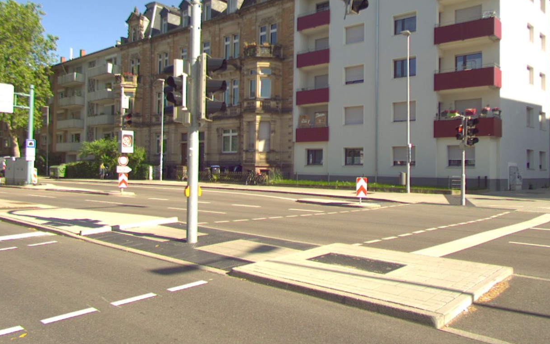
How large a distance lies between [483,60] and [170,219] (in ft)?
72.7

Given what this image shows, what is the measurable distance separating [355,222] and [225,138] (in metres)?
28.9

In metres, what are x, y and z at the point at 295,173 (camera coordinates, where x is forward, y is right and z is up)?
(33.94, 1.59, -0.11)

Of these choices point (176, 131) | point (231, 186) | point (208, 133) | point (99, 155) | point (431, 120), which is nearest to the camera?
point (431, 120)

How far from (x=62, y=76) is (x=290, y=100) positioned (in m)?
39.5

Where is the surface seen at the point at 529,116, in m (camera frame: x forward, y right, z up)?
(30.36, 17.30, 3.66)

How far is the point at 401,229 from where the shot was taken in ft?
34.3

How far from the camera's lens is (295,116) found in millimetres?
33803

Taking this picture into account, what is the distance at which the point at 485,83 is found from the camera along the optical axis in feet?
81.5

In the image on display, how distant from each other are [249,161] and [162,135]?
1494cm

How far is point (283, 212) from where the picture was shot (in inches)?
596

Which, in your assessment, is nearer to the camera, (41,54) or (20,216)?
(20,216)

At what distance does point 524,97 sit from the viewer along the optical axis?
28671 millimetres

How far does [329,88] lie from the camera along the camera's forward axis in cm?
3172

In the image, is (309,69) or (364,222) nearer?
(364,222)

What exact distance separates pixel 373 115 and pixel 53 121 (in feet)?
158

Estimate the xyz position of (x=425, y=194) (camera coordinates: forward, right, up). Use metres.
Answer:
(23.84, 7.99, -1.17)

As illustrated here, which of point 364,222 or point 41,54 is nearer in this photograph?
point 364,222

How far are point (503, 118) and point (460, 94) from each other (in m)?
2.80

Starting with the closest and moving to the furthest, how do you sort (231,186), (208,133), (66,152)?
(231,186), (208,133), (66,152)

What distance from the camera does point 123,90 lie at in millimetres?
46131

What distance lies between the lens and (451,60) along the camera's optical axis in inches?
1079

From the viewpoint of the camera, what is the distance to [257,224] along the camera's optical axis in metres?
11.0
